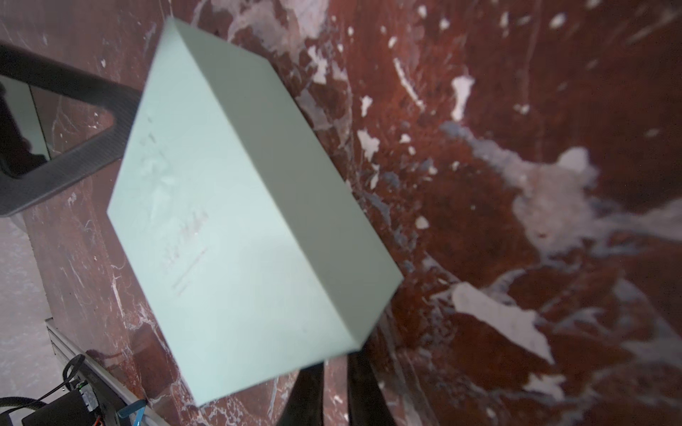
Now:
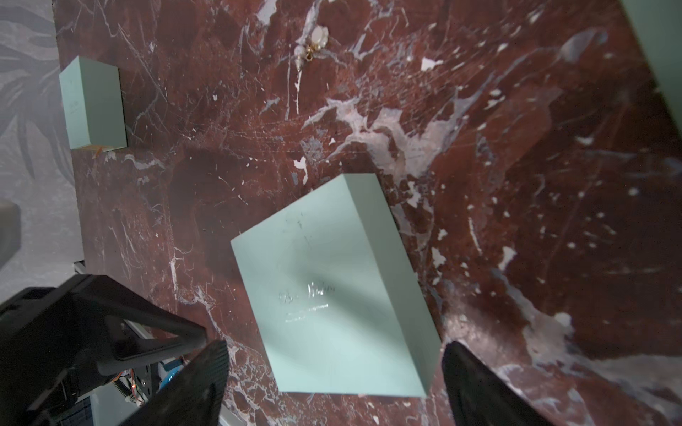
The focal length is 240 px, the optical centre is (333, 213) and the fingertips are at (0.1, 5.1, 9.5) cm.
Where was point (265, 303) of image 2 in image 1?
[151, 277]
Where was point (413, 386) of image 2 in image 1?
[337, 333]
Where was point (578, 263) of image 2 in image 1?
[576, 48]
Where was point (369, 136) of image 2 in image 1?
[252, 12]
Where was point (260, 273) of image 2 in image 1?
[138, 235]
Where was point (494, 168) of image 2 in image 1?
out of view
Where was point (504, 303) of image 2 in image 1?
[474, 174]
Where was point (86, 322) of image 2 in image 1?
out of view
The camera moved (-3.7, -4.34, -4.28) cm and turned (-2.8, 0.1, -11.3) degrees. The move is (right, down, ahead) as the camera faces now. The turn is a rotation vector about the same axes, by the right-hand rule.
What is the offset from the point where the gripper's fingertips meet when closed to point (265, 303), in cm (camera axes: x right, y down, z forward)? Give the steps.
In image 1: (151, 277)
Lens distortion: small
Without the rotation = (151, 277) rotated by (2.8, -0.1, 11.3) degrees = (144, 228)
Parallax in x = 144 - 265 = -121 px
Pixels from centre = 144 - 333 = -189 px
Depth = (focal length * move right - pixels from centre * move ahead) / parallax = (240 * (-3.7) - (-189) * (-4.28)) / (-121) = (-888 - 808.92) / (-121) = -1696.92 / (-121) = 14.0 cm
Right of the camera ~ -4.0 cm
Down from the camera ~ 4.9 cm
From the fingertips = (right, down, depth) - fingertips = (-4.0, 4.9, 14.0) - (0.1, 5.1, 9.5) = (-4.1, -0.2, 4.5) cm
Would closing now pinch that exact spot? no
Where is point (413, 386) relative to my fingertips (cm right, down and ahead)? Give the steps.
In image 1: (337, 333)
Lens distortion: small
Without the rotation = (337, 333) rotated by (2.8, -0.1, 11.3) degrees = (315, 317)
Parallax in x = 315 - 413 = -98 px
Pixels from centre = 315 - 333 = -18 px
Depth = (focal length * move right - pixels from centre * move ahead) / parallax = (240 * (-3.7) - (-18) * (-4.28)) / (-98) = (-888 - 77.04) / (-98) = -965.04 / (-98) = 9.8 cm
Right of the camera ~ 3.3 cm
Down from the camera ~ 6.6 cm
From the fingertips = (right, down, depth) - fingertips = (3.3, 6.6, 9.8) - (0.1, 5.1, 9.5) = (3.2, 1.5, 0.3) cm
Would closing now pinch that exact spot? maybe
